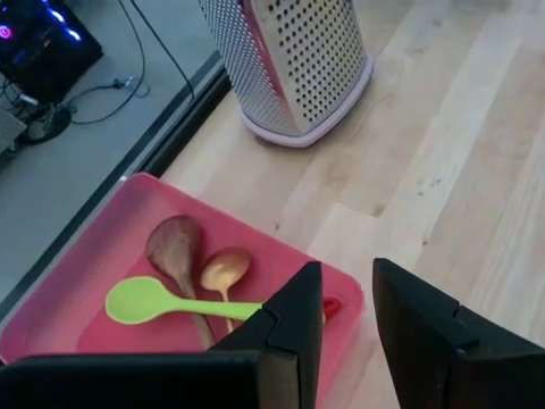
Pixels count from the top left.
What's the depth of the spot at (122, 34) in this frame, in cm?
approx. 251.3 cm
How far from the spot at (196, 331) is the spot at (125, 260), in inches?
approx. 4.8 in
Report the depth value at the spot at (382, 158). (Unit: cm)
approx. 36.9 cm
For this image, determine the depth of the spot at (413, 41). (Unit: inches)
approx. 17.1 in
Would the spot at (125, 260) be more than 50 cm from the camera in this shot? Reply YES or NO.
NO
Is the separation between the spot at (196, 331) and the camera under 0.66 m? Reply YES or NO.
YES
